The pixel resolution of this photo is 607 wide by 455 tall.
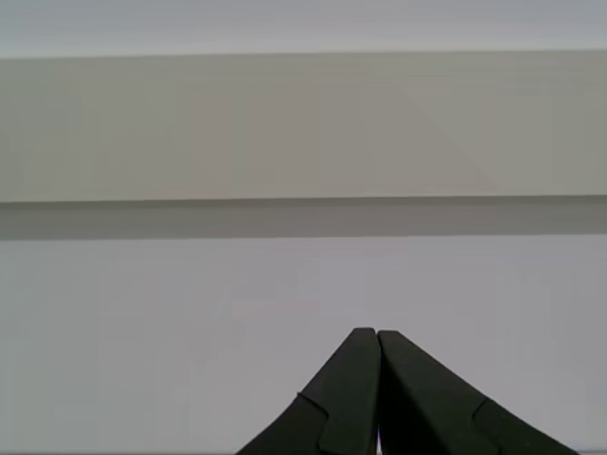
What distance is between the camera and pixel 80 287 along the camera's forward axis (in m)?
0.526

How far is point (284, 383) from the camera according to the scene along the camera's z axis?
1.745ft

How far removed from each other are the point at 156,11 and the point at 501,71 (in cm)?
27.1

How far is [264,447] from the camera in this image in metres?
0.059

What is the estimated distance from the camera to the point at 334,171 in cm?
44.9

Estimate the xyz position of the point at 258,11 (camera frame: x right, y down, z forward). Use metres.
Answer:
(-0.034, -0.165, 0.419)

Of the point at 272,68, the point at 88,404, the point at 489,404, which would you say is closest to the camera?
the point at 489,404

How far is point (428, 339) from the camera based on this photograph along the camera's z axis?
520 mm

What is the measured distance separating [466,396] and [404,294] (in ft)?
1.467

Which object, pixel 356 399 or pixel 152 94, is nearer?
pixel 356 399

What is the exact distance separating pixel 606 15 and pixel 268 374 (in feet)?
1.404

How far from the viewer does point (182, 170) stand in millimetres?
458

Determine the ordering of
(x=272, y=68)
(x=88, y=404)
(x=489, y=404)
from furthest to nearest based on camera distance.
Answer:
1. (x=88, y=404)
2. (x=272, y=68)
3. (x=489, y=404)

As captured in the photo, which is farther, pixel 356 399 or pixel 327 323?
pixel 327 323

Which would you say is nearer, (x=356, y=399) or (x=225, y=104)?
(x=356, y=399)

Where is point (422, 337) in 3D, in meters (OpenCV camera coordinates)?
(0.118, 0.109, 0.520)

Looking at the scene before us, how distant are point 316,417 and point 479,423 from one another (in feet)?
0.066

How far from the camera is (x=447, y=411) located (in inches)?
2.65

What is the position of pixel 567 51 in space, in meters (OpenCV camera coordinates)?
(0.202, -0.134, 0.403)

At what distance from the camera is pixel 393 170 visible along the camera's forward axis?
1.460 ft

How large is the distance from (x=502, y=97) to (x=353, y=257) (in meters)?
0.191

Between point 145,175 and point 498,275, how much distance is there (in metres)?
0.334

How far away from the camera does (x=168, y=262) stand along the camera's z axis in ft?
1.689
